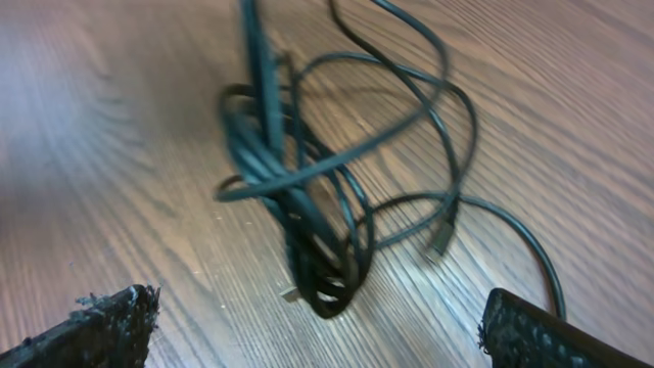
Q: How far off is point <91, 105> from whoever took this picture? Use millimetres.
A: 323 mm
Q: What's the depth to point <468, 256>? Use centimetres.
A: 21.3 cm
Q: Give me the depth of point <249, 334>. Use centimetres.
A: 21.6 cm
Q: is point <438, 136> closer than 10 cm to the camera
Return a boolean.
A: false
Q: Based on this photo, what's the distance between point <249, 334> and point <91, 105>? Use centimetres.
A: 27.2 cm
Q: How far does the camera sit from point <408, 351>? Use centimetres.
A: 19.7 cm
